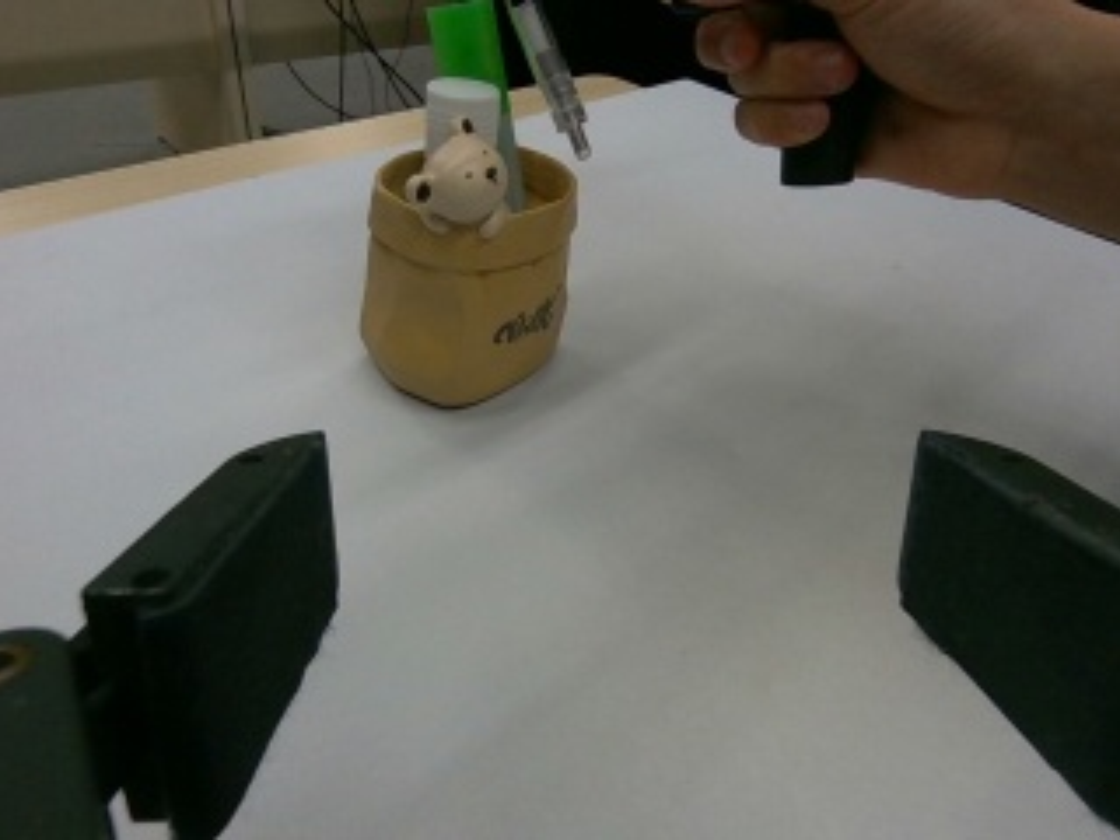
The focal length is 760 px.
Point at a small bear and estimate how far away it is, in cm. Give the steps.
Position in the image: (460, 183)
Opposite edges: (427, 224), (497, 155)
Size in the image = √((497 - 427)² + (224 - 155)²) = 98 px
True size ≈ 3.1 cm
Distance from the camera = focal length × true size / size in the image = 760 × 3.1 / 98 = 24.0 cm
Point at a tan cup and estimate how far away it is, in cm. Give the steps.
Position in the image: (463, 292)
Opposite edges: (368, 269), (564, 284)
Size in the image = √((564 - 368)² + (284 - 269)²) = 197 px
True size ≈ 7.4 cm
Distance from the camera = focal length × true size / size in the image = 760 × 7.4 / 197 = 28.5 cm
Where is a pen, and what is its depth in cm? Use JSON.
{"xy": [547, 61], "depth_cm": 24.7}
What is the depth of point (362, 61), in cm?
176.8
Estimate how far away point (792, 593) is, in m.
0.248
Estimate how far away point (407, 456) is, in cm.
27.7
